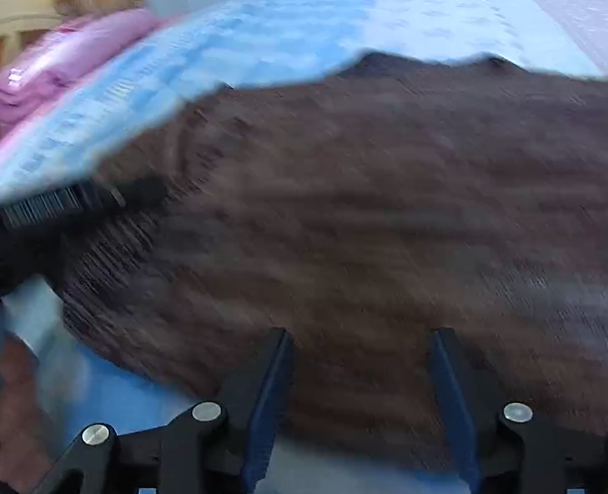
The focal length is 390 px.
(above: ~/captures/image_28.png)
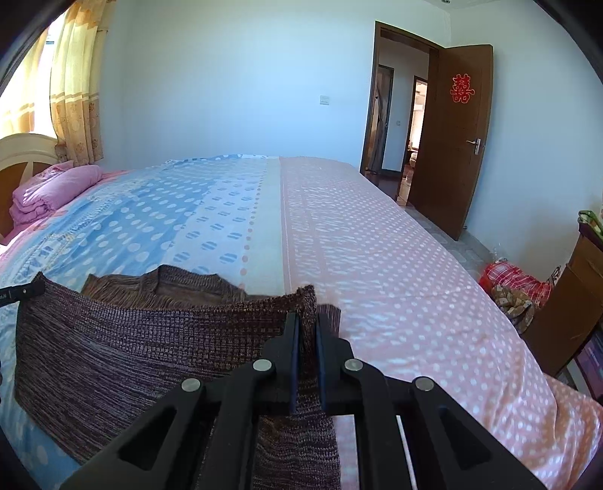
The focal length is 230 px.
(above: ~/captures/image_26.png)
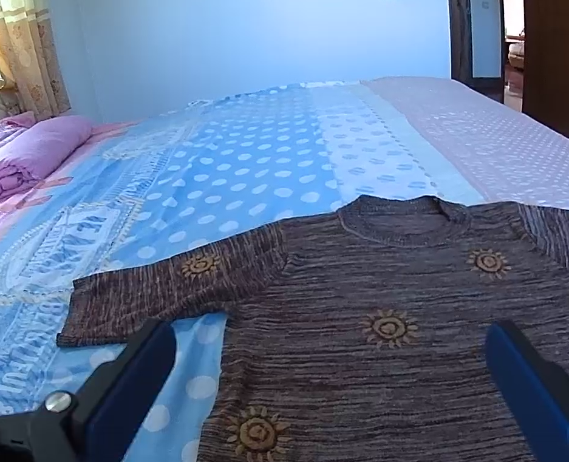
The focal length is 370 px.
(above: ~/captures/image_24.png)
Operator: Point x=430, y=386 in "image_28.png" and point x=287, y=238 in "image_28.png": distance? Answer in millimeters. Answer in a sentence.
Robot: A string stretched from point x=430, y=386 in "image_28.png" to point x=287, y=238 in "image_28.png" would measure 93 mm.
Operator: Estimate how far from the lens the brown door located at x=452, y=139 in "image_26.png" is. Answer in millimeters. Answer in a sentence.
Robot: The scene depth at the brown door located at x=452, y=139 in "image_26.png" is 1712 mm.
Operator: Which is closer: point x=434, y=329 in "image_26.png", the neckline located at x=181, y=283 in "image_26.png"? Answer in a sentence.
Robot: Comparing how far point x=434, y=329 in "image_26.png" and the neckline located at x=181, y=283 in "image_26.png" are from the camera, the nearer is point x=434, y=329 in "image_26.png".
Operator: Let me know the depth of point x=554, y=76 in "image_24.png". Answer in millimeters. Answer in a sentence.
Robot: The camera sees point x=554, y=76 in "image_24.png" at a depth of 1996 mm.
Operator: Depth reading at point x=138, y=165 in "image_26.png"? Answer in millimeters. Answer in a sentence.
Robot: Seen from the camera, point x=138, y=165 in "image_26.png" lies at a depth of 1829 mm.
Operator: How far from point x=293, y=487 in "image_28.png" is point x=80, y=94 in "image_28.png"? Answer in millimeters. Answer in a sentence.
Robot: distance from point x=80, y=94 in "image_28.png" to point x=293, y=487 in "image_28.png" is roughly 897 mm
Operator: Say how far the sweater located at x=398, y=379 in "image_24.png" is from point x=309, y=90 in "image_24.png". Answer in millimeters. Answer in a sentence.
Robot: Between the sweater located at x=398, y=379 in "image_24.png" and point x=309, y=90 in "image_24.png", the distance is 1249 mm.
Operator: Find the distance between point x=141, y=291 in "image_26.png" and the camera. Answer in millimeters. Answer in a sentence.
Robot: The scene depth at point x=141, y=291 in "image_26.png" is 288 mm.
